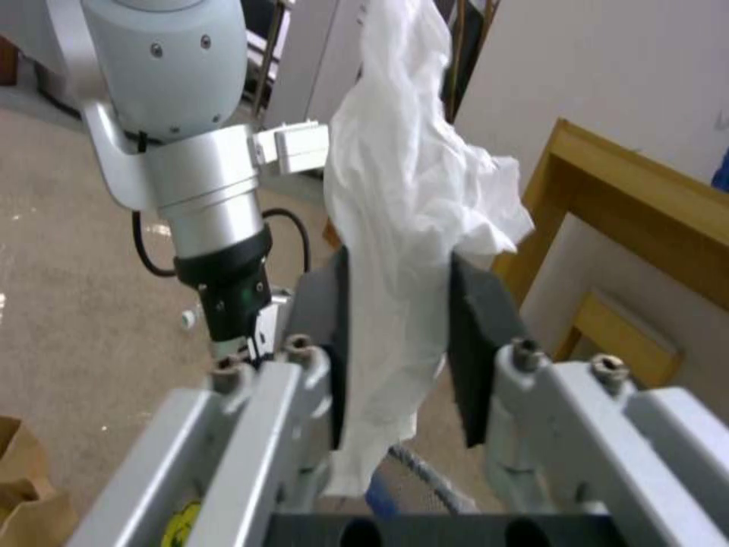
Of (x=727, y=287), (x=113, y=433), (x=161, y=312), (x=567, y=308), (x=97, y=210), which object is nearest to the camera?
(x=113, y=433)

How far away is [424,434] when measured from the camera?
3.292ft

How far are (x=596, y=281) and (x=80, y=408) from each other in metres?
1.940

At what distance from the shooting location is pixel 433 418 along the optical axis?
1070 mm

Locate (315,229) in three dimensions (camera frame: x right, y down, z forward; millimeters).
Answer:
(-241, -155, 1803)

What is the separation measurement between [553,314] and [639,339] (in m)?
0.483

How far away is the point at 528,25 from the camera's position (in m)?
2.071

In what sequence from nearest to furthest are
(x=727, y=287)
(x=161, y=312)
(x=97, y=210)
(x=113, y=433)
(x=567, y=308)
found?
(x=113, y=433)
(x=161, y=312)
(x=97, y=210)
(x=727, y=287)
(x=567, y=308)

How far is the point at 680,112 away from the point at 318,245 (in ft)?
5.196

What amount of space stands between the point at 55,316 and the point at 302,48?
201.4 centimetres

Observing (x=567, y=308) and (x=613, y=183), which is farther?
(x=567, y=308)

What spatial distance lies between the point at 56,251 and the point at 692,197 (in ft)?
6.085

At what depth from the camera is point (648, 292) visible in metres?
1.591

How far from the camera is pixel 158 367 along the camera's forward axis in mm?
756

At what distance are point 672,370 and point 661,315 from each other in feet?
0.943

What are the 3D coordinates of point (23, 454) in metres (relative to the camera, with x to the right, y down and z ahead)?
(-0.450, 0.182, 0.486)

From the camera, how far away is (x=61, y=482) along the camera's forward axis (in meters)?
0.526

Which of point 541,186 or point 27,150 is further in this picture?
point 541,186

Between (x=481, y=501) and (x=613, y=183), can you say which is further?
(x=613, y=183)

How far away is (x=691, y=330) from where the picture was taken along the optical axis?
148.0cm

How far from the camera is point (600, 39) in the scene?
70.11 inches

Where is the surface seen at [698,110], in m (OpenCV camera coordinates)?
(1.345, -0.486, 1.489)

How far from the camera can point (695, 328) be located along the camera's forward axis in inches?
57.84
